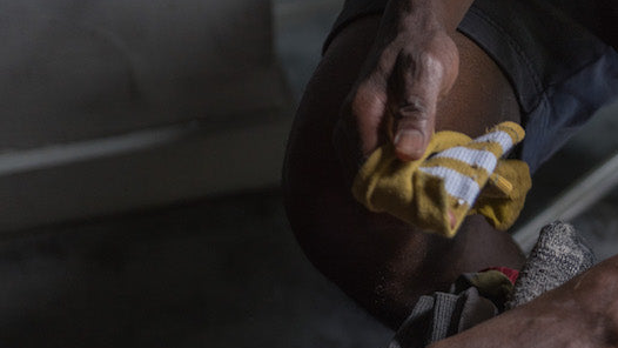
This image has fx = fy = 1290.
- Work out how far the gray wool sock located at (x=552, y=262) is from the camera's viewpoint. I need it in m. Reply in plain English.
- The gray wool sock located at (x=552, y=262) has a depth from the camera of 0.973 meters.
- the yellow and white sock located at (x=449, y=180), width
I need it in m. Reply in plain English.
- The span of the yellow and white sock located at (x=449, y=180) from edge to edge is 0.073 meters.
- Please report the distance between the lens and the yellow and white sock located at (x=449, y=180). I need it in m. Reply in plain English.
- The yellow and white sock located at (x=449, y=180) sits 0.903 meters from the camera.
